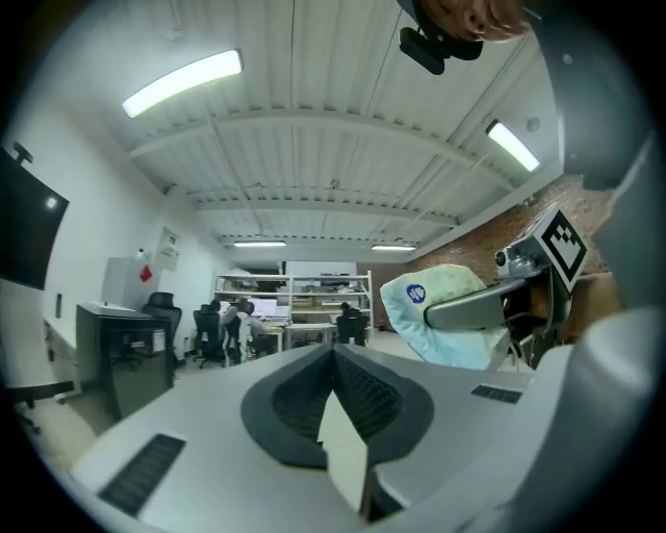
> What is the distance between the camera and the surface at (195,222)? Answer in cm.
About 358.4 cm
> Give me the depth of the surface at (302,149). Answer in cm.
About 235.5 cm
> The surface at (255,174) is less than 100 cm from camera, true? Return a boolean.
False
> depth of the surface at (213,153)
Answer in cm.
About 211.4 cm
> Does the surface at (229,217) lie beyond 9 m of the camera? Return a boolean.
False
